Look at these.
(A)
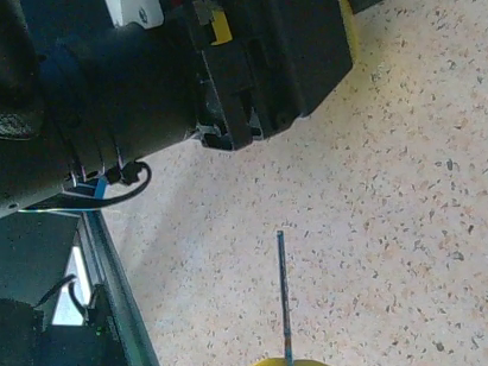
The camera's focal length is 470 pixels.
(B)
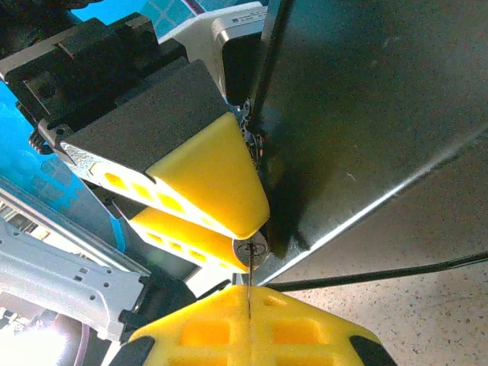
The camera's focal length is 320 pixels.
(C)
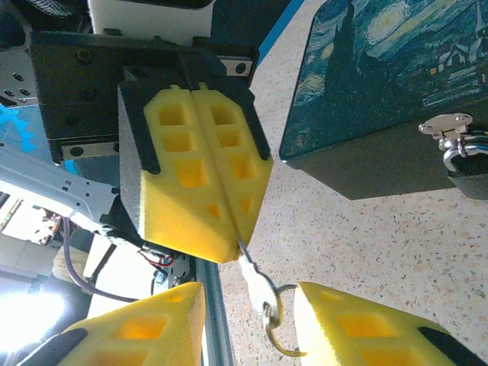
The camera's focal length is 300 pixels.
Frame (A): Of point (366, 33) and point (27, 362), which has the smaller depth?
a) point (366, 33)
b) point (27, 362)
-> a)
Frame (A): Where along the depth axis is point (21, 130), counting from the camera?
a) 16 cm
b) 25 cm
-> a)
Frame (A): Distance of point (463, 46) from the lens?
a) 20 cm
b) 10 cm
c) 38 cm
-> a)
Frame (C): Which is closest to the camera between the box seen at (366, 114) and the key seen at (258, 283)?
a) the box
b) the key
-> b)
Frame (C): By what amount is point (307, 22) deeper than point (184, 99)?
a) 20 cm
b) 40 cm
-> b)
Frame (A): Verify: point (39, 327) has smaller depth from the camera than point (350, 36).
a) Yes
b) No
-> b)
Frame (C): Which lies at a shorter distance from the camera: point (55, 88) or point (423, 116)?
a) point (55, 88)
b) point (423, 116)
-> a)
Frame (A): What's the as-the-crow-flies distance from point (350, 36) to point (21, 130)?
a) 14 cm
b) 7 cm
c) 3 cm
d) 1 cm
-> a)
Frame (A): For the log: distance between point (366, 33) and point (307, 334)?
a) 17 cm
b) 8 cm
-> a)
